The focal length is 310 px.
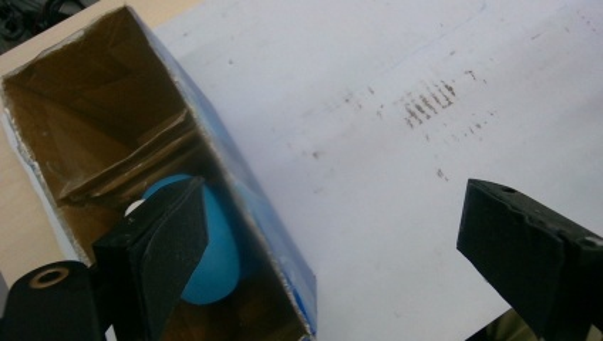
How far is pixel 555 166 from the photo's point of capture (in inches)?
13.98

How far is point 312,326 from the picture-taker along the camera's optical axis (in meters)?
0.181

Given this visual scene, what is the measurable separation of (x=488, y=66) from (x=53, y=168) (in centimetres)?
44.5

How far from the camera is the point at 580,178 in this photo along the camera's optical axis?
353mm

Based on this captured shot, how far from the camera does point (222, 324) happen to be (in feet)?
0.950

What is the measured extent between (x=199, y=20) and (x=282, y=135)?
7.21 inches

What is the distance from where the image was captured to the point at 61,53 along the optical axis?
212 millimetres

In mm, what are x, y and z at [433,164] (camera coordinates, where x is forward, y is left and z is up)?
(357, -152, 8)

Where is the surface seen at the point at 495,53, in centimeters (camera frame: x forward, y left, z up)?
(37.5, -23.7, 14.4)

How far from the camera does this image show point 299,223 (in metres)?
0.349

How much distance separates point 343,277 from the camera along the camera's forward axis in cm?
34.0

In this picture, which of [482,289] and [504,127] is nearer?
[482,289]

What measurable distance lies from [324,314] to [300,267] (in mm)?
97

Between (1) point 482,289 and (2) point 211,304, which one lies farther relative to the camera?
(1) point 482,289

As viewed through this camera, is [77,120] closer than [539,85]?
Yes

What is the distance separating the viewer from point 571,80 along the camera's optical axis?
36.9cm

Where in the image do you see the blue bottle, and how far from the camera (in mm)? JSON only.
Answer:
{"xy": [216, 246], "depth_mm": 185}

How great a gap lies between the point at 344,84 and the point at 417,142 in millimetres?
110
